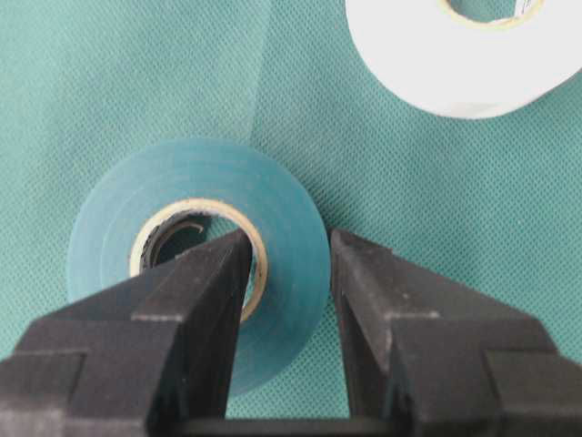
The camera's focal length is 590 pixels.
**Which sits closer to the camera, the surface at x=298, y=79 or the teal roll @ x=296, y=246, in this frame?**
The teal roll @ x=296, y=246 sits closer.

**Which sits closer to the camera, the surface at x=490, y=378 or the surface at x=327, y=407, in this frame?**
The surface at x=490, y=378 sits closer.

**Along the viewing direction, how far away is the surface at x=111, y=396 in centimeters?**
Close to 7.6 cm.

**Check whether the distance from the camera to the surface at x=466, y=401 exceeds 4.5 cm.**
Yes.

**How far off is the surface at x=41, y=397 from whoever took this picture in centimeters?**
7.8 cm, roughly.

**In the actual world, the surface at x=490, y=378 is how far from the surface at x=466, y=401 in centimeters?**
0.5 cm or so.

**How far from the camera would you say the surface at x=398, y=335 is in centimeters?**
The depth is 8.6 cm.

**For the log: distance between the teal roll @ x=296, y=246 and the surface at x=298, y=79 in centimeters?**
Around 5.8 cm.

